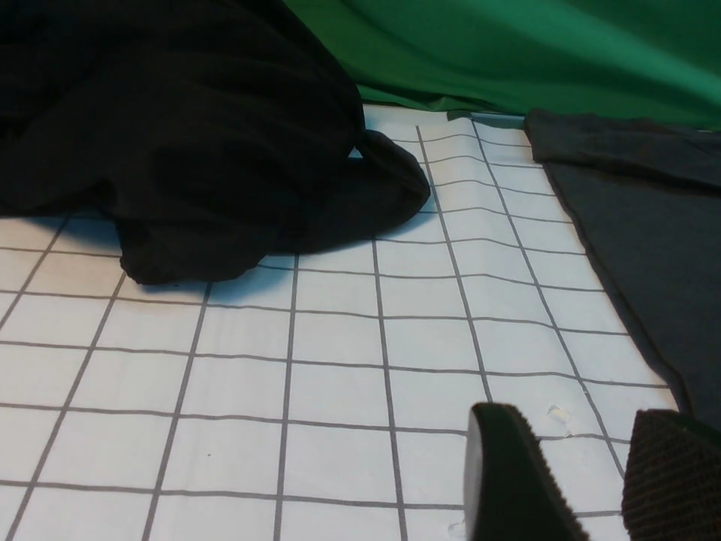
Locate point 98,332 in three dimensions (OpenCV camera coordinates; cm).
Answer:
(-13.0, 3.1, 33.0)

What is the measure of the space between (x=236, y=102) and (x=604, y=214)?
271 mm

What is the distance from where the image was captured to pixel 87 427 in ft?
0.922

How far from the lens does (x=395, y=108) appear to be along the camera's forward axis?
1.957ft

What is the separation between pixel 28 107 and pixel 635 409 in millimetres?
392

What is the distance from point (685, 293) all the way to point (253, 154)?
10.49 inches

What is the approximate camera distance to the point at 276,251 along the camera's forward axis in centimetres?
40.3

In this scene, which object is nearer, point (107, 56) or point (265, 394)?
point (265, 394)

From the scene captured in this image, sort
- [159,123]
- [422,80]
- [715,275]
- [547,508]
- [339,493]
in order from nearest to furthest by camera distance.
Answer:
[547,508], [339,493], [159,123], [715,275], [422,80]

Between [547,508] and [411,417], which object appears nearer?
[547,508]

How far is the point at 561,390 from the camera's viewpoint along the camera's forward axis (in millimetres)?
338

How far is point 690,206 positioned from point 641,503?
44.8 centimetres

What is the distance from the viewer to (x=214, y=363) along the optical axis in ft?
1.053

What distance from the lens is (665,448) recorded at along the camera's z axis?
4.23 inches

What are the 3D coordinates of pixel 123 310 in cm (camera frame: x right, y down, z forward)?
(-12.2, 2.1, 34.5)

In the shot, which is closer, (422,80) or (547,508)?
(547,508)

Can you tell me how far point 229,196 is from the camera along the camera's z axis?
0.352m

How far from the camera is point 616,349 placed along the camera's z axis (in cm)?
37.1

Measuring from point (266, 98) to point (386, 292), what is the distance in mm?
136

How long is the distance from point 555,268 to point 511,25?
0.245m

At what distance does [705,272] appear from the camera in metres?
0.436

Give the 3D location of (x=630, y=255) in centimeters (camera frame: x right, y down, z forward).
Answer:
(17.2, -0.9, 44.5)

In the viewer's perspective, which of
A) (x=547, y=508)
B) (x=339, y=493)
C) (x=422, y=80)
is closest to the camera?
(x=547, y=508)
